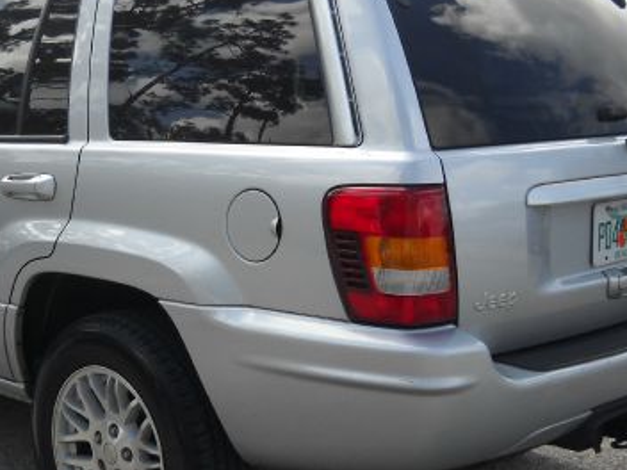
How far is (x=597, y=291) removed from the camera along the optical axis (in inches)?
132

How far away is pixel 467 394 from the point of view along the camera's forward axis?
9.68 feet

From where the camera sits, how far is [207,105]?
10.9 ft

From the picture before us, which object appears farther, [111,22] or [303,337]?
[111,22]

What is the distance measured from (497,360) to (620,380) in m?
0.45

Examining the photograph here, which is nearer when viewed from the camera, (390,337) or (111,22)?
(390,337)

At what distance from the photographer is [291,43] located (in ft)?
10.4

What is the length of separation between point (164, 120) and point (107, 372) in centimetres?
74

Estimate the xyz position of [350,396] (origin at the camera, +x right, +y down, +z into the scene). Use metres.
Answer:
(0.09, 0.39, 2.97)

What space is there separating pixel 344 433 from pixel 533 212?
743 mm

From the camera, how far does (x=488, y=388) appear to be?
2.99 metres

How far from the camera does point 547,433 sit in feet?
10.6

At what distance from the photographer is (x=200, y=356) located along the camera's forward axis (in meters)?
3.18

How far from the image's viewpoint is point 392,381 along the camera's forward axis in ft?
9.57

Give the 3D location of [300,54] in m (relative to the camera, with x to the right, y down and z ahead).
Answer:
(-0.04, -0.47, 3.16)

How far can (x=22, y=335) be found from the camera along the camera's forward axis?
380cm

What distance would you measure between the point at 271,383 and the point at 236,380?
0.35ft

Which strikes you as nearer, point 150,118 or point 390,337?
point 390,337

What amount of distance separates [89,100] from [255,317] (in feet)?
3.13

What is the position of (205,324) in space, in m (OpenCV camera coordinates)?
(-0.28, 0.24, 3.15)

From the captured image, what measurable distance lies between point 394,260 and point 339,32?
62cm
